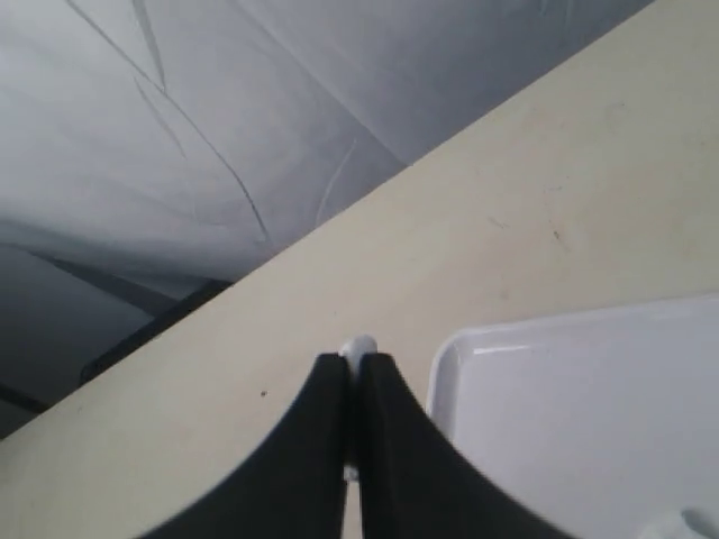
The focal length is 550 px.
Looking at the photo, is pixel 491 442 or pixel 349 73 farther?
pixel 349 73

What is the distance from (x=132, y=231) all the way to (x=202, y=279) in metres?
0.349

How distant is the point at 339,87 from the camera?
2.229 ft

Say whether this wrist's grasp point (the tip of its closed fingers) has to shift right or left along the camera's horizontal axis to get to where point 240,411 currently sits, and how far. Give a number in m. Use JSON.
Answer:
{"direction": "left", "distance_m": 0.119}

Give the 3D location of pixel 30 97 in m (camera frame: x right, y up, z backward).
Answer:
(-0.399, 0.183, -0.683)

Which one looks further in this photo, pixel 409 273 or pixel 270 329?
pixel 270 329

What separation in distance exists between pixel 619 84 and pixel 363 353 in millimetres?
437

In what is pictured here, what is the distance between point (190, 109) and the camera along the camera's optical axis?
70.0 cm

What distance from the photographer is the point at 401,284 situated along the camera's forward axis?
0.510 m

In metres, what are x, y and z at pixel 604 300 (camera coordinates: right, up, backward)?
(0.163, -0.035, -0.367)

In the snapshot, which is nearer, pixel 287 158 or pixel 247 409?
pixel 247 409

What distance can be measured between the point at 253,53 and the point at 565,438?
20.49 inches

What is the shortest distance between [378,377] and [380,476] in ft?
0.091

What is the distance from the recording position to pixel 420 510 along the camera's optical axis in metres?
0.064

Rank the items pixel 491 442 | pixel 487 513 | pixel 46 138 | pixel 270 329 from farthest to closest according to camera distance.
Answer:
pixel 46 138
pixel 270 329
pixel 491 442
pixel 487 513

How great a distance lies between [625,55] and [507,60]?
0.646ft

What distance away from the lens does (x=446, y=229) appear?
1.668 ft

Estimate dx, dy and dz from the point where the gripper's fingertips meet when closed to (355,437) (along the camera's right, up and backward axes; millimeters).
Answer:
(0, -5, 13)

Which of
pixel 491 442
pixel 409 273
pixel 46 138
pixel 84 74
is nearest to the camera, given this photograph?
pixel 491 442

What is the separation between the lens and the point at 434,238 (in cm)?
51.4

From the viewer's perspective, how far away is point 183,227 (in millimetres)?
874

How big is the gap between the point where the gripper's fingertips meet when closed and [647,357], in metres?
0.271

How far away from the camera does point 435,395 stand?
0.404m

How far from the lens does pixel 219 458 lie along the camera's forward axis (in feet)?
1.803

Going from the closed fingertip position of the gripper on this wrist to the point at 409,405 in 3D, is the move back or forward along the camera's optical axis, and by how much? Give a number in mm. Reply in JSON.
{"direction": "back", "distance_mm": 27}

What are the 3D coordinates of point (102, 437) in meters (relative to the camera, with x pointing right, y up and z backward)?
(-0.339, -0.254, -0.742)
